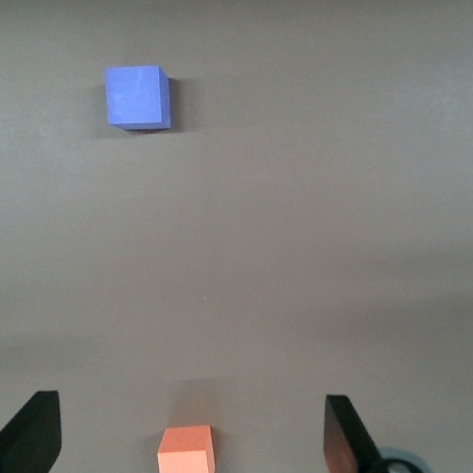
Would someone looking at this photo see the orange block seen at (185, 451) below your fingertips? Yes.
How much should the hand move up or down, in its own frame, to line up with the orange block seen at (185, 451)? Go 9.5 inches down.
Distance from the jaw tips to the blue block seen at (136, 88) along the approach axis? It's 13.5 inches.
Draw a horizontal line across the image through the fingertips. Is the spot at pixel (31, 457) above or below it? In the image, the spot at pixel (31, 457) is below the fingertips.
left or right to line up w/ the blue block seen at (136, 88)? left
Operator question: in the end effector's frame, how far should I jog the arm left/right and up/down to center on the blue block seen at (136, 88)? Shift 3.2 inches left and 7.2 inches up.
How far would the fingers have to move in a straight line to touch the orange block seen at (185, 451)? Around 17.0 inches, I'd say.
